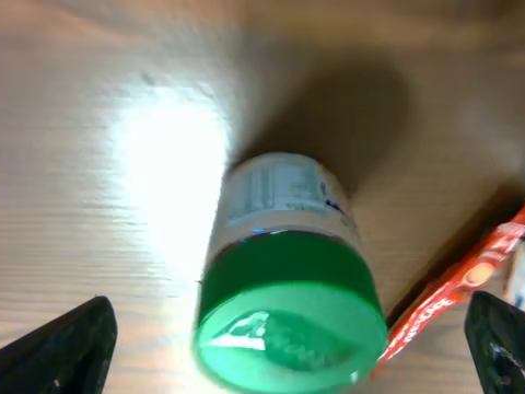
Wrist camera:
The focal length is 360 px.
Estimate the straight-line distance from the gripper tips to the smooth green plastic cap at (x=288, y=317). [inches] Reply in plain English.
Straight-line range from the fingertips to the smooth green plastic cap at (x=288, y=317): 0.3 inches.
